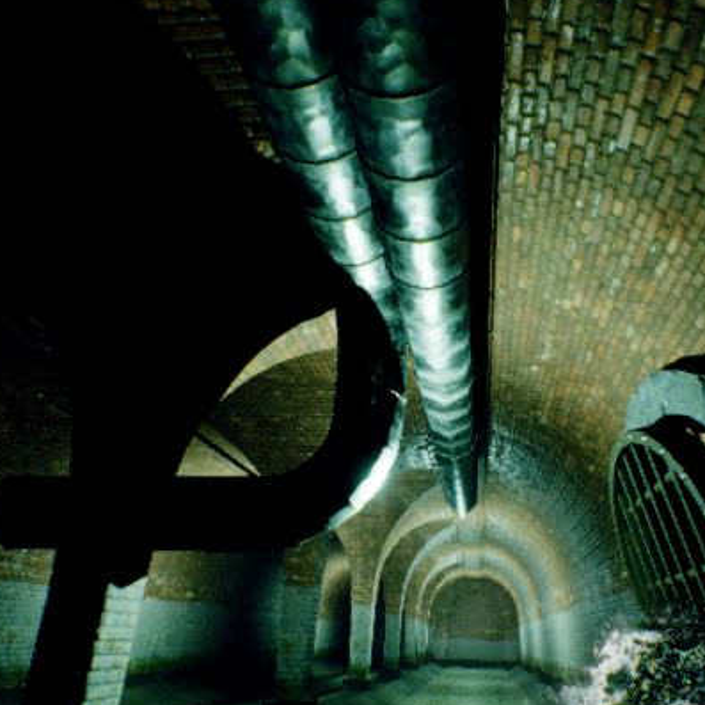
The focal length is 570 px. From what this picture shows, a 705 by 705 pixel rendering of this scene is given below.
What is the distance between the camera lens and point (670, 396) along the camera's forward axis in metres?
4.29

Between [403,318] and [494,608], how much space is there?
3010cm

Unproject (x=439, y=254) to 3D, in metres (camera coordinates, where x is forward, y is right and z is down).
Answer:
(3.68, 0.58, -0.61)

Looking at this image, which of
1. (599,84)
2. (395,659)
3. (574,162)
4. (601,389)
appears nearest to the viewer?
(599,84)

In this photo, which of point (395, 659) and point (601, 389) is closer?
point (601, 389)

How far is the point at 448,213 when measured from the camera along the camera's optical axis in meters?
3.40

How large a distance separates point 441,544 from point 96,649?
1613 cm

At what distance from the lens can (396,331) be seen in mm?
4944

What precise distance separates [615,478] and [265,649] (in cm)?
1805

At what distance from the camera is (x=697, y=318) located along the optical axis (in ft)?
12.9

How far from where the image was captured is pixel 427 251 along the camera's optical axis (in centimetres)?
363

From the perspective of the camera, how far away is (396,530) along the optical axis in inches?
530

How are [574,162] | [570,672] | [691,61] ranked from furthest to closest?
[570,672]
[574,162]
[691,61]

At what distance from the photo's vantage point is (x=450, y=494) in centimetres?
986

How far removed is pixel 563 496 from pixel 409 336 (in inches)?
247

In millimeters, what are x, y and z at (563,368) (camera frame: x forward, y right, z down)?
(6238, 2428, 193)

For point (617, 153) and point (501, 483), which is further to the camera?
point (501, 483)

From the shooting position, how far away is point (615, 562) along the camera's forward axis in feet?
24.8

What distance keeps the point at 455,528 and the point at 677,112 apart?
15.5 m

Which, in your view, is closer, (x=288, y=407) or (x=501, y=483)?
(x=288, y=407)

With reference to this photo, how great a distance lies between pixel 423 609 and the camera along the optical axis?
85.1 ft

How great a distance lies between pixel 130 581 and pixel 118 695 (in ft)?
2.56

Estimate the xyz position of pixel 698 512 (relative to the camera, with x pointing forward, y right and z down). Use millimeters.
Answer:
(3693, 2493, 1147)
